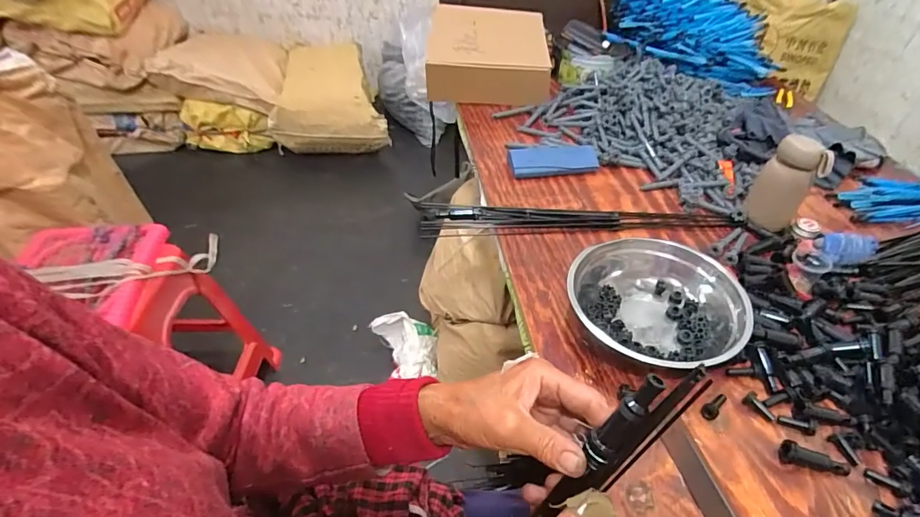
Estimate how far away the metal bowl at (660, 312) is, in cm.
57.2
